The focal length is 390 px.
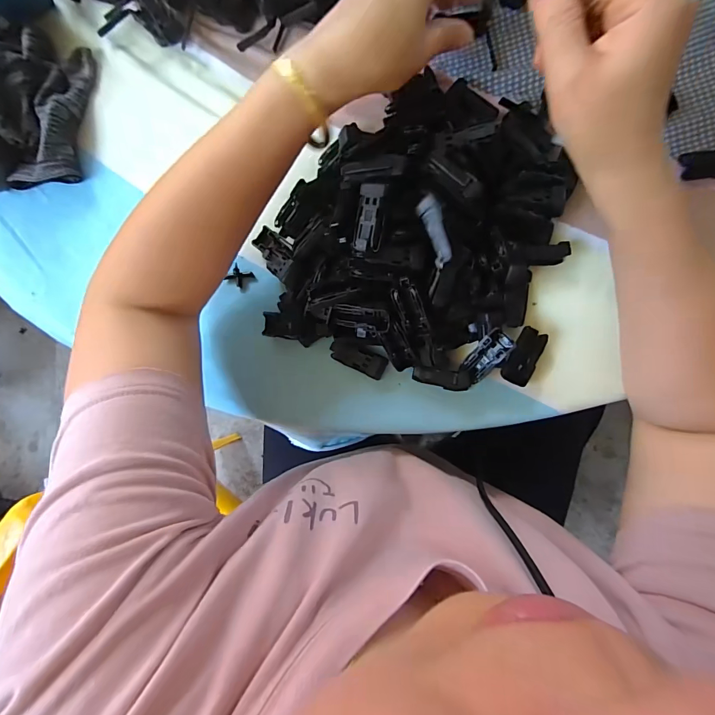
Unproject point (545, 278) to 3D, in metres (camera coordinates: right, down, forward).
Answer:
(0.153, -0.064, 0.318)

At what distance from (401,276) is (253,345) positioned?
0.158 meters

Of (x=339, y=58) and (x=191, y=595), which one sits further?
(x=339, y=58)

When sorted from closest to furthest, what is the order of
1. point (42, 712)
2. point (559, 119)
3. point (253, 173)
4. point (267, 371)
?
point (42, 712), point (559, 119), point (253, 173), point (267, 371)

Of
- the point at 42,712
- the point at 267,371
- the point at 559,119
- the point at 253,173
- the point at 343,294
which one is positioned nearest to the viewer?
the point at 42,712

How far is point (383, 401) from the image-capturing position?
0.366m

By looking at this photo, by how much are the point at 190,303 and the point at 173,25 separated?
283 millimetres

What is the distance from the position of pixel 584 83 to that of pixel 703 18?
264 millimetres

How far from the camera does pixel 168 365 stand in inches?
10.30

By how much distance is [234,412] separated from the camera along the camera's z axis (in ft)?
1.188

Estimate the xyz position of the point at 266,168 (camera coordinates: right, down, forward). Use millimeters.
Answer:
(-58, -120, 249)

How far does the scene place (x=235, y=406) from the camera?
1.189 ft

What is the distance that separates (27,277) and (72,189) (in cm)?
9.6

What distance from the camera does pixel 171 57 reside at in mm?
374

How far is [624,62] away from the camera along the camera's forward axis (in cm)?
18.6

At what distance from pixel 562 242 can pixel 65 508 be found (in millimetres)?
364

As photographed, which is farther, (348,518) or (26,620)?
(348,518)

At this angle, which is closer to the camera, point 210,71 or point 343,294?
point 343,294

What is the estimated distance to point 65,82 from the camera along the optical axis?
0.366 meters

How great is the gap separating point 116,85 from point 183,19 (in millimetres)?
88

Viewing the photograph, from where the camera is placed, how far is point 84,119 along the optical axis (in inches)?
14.67

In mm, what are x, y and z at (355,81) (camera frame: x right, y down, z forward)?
(-1, -167, 236)

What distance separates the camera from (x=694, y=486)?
0.249 metres
